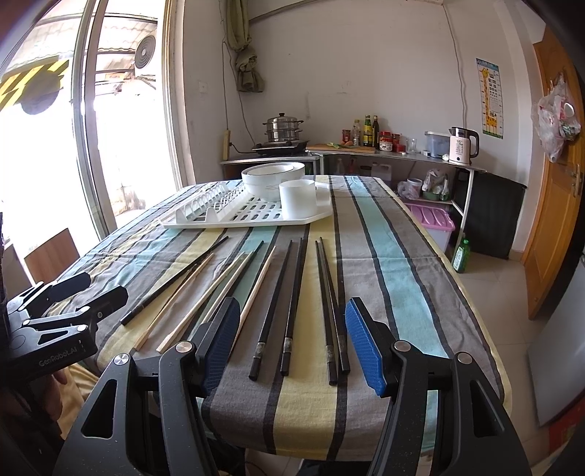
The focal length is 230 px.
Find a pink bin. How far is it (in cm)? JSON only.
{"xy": [435, 220], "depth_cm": 128.0}
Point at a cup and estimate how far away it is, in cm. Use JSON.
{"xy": [297, 194], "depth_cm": 39.1}
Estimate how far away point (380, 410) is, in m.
0.125
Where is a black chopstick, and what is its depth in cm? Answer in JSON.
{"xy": [256, 361], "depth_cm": 17.4}
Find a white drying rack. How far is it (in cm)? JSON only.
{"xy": [238, 212], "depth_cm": 48.4}
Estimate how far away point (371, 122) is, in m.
1.453
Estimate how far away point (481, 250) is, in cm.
138.9
